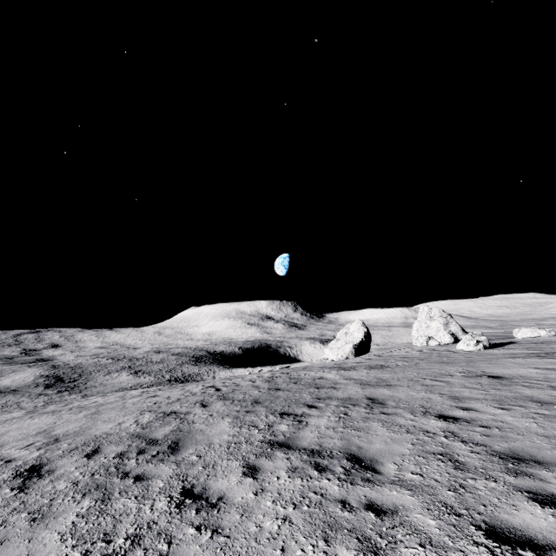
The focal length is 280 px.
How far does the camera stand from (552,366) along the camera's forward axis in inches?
454

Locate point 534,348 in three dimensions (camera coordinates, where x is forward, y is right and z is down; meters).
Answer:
(18.55, 17.13, 4.72)

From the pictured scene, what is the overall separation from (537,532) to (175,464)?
18.1 ft

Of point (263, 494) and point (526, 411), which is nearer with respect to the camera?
point (263, 494)

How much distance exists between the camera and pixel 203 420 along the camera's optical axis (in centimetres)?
828

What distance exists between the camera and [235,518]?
12.2 ft

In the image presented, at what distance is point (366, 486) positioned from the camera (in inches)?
163

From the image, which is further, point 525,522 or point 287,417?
point 287,417

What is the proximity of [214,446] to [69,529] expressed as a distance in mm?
2867

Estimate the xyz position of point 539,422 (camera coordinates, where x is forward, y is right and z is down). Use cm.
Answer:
(588, 554, 306)

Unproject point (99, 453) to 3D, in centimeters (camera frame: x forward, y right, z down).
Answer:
(639, -410, 404)

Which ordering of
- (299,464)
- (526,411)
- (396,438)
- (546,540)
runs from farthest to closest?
(526,411), (396,438), (299,464), (546,540)

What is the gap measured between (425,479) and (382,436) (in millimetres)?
1732

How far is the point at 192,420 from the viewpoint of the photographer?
840 centimetres

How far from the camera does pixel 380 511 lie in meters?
3.55

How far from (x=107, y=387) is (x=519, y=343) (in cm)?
7234

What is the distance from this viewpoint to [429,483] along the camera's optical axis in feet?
13.2

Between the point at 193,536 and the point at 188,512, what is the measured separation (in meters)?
0.53

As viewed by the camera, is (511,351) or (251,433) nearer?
(251,433)

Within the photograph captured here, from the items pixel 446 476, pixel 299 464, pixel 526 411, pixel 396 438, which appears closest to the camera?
pixel 446 476

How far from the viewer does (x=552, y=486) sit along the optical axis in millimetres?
3686

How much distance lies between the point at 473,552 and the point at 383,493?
48.9 inches

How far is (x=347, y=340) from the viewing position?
134 ft
